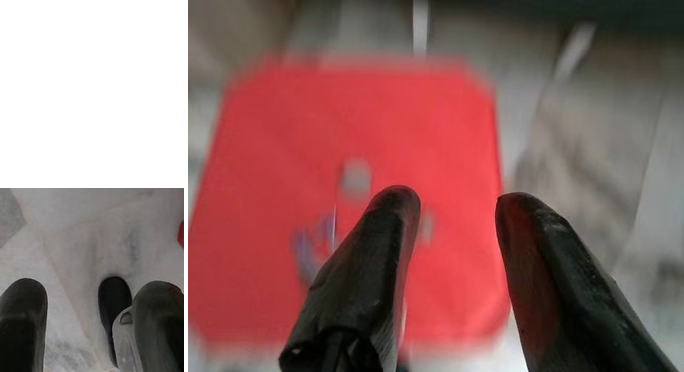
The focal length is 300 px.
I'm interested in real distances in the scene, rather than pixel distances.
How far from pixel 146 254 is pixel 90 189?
7.02 inches

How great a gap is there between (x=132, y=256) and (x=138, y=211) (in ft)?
0.306

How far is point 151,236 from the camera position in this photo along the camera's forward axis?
0.634 m

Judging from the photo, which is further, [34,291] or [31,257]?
[31,257]

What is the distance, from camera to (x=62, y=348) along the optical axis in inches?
25.66

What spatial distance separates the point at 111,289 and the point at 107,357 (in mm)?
152

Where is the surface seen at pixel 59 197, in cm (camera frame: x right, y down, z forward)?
(-7.0, -17.2, 62.5)

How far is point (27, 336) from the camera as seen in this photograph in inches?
2.68

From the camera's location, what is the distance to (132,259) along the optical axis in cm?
63.8

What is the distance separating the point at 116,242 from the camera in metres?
0.635

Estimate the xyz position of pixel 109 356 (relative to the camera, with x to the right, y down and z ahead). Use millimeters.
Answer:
(38, 170, 652)

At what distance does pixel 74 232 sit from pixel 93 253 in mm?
60

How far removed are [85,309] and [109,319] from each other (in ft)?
0.188

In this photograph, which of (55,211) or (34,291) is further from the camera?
(55,211)

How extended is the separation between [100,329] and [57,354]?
0.359 feet

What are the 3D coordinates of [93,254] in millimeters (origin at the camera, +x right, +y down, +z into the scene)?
(2, -52, 636)

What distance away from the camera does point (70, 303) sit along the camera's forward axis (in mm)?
644

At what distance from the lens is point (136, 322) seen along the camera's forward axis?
103 millimetres

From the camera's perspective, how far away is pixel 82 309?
2.118ft

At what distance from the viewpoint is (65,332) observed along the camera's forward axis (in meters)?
0.649

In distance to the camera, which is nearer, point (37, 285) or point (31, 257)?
point (37, 285)
